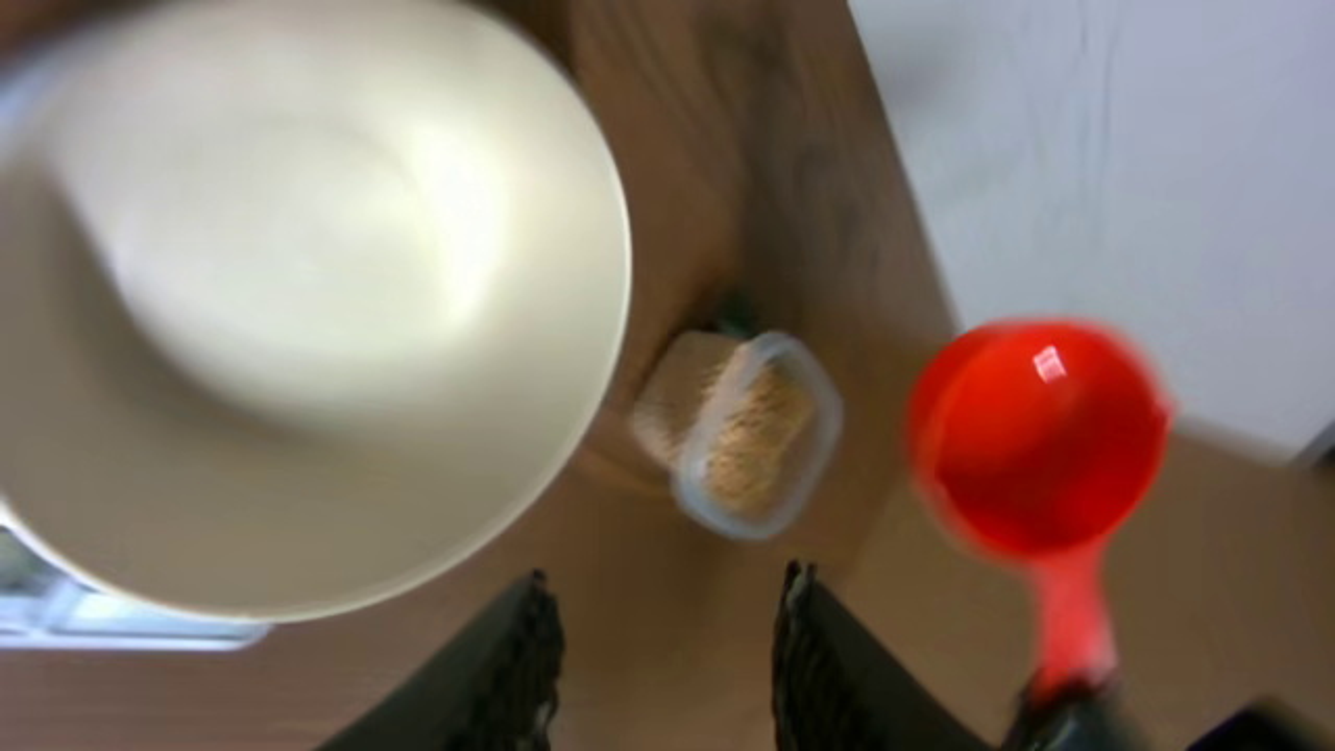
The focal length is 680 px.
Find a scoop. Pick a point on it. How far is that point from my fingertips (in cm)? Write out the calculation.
Where the fingertips would meet: pixel (667, 615), depth ≈ 9.5 cm
Scoop: pixel (1039, 414), depth ≈ 20.0 cm
Ahead = object depth − fingertip depth = 20.0 − 9.5 = 10.5 cm
Right of the fingertips ≈ 10.9 cm
Down from the fingertips ≈ -2.2 cm
Total distance = √(ahead² + right² + down²) = √(10.5² + 10.9² + (-2.2)²) = 15.3 cm
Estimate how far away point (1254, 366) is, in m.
0.590
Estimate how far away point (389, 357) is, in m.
0.247
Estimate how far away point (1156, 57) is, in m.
0.359
